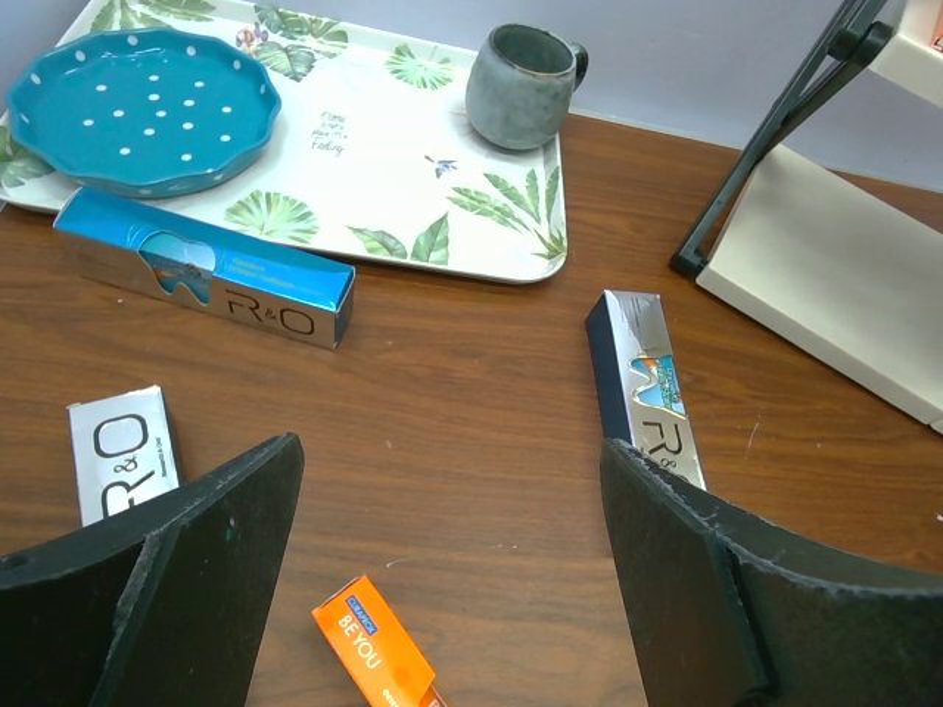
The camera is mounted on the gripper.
If a grasp were aimed at the exact centre of this view, on which side of the gripper would the light blue box @ 136,246 be, left or right?
=> left
Splitting the image down the middle, would the right piece hold less or more of the light blue box @ 136,246 than the left piece?
=> less
